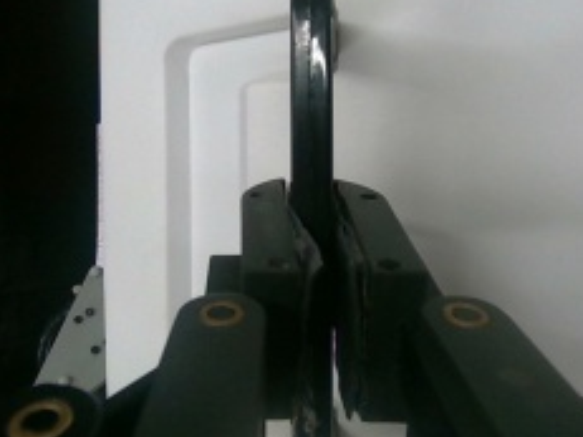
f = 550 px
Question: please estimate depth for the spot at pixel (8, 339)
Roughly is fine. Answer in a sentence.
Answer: In this image, the depth of the spot at pixel (8, 339) is roughly 43 in.

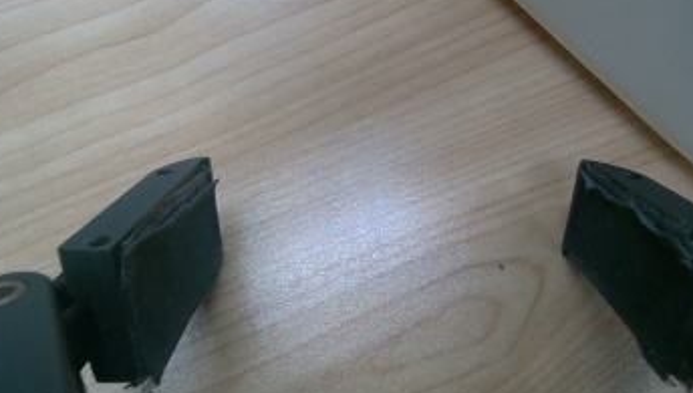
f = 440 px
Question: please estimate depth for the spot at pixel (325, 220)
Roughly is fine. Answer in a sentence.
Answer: In this image, the depth of the spot at pixel (325, 220) is roughly 5 in.

